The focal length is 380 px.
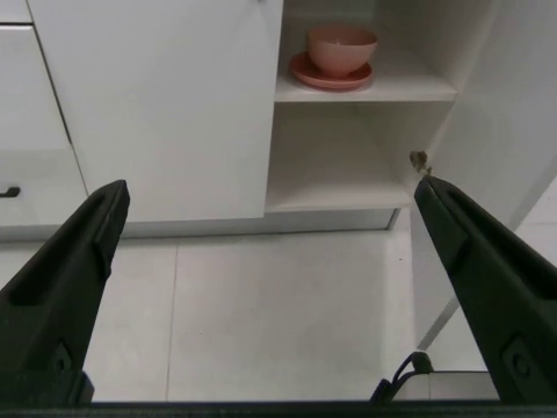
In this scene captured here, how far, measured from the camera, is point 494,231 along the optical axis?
0.102 metres

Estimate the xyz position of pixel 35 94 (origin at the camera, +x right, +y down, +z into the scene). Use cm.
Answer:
(-41.7, -19.6, 62.5)

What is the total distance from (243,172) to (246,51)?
249 mm

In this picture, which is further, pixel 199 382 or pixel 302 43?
pixel 302 43

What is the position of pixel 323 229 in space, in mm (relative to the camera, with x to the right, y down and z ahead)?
(117, 55, 1029)

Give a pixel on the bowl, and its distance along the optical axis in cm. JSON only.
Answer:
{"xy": [344, 47], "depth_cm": 73.7}

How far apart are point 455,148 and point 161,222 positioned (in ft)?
2.207

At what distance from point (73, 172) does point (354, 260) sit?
0.675m

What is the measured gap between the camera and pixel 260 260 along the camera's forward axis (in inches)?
36.77

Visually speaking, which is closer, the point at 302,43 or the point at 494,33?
the point at 494,33

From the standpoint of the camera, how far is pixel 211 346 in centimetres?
76.6

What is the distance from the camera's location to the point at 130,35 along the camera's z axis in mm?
600

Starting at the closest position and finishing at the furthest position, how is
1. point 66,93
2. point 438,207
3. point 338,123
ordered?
point 438,207, point 66,93, point 338,123

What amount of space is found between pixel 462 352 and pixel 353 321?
0.228 metres

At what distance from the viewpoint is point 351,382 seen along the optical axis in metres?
0.748

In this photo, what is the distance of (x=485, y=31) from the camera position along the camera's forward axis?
713 mm

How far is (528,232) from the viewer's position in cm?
112.7

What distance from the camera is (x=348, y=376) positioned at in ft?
2.479
